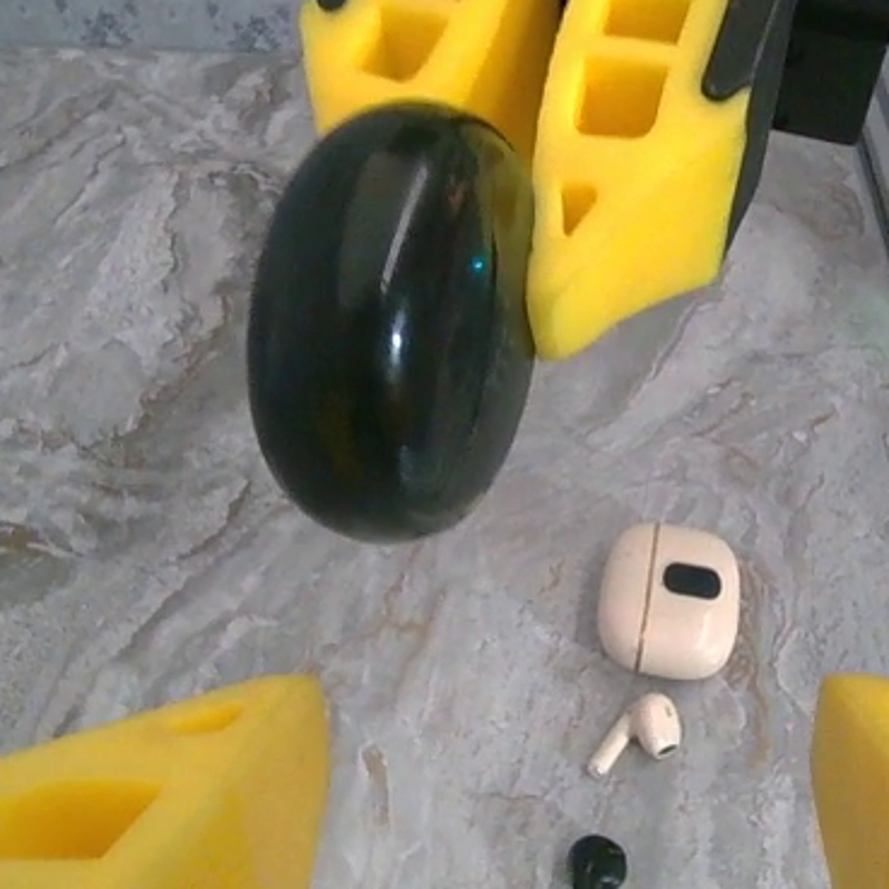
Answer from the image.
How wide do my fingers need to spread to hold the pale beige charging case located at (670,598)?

My estimate is 44 mm.

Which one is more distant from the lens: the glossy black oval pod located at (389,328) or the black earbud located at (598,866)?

The more distant is the black earbud.

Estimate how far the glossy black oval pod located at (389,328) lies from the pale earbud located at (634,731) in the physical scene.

It's about 245 mm.

